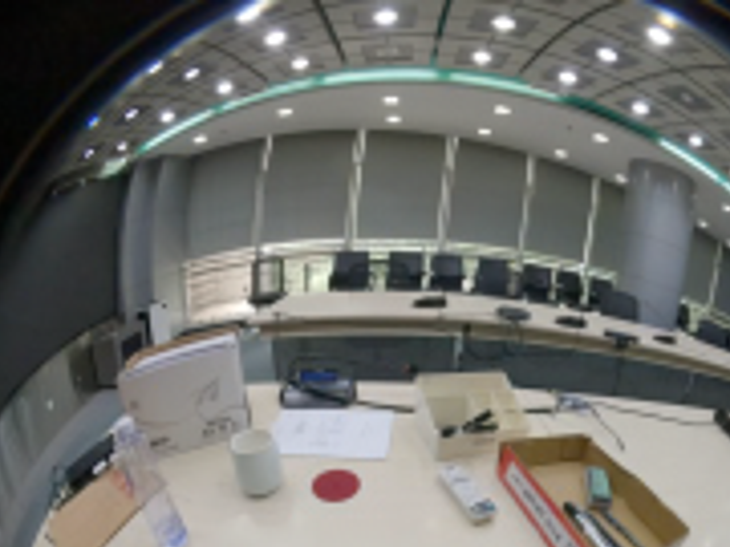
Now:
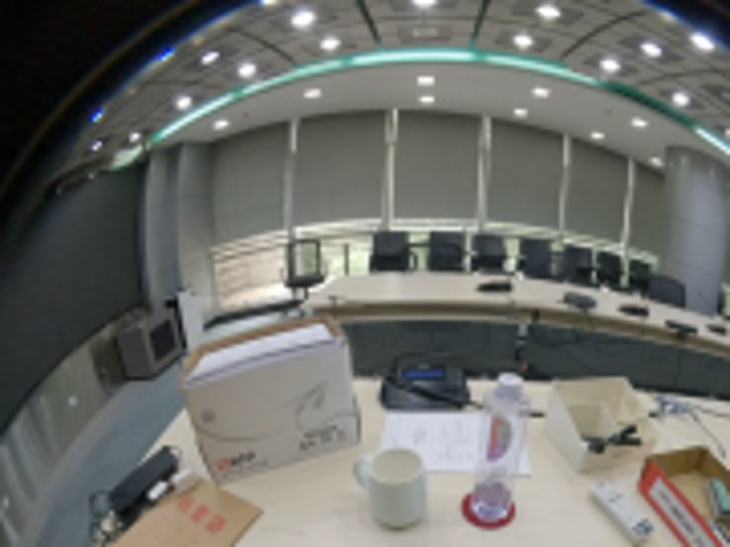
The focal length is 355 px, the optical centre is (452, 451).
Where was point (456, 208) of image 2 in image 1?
[418, 228]
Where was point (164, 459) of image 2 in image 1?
[107, 443]
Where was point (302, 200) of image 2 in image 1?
[271, 218]
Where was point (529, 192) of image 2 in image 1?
[490, 212]
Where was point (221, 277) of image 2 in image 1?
[191, 292]
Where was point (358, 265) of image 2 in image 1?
[318, 283]
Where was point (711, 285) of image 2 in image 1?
[670, 299]
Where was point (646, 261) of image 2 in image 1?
[610, 280]
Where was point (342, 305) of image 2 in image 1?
[284, 321]
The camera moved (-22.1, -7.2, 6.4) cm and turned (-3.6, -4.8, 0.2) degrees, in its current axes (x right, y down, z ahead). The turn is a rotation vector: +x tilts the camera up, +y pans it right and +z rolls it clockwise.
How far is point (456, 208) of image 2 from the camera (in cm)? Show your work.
In image 1: (418, 228)
Lens distortion: too large to triangulate
Depth ≈ 427.2 cm
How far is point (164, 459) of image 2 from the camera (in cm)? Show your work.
In image 1: (107, 443)
Lens distortion: too large to triangulate
Depth ≈ 56.6 cm
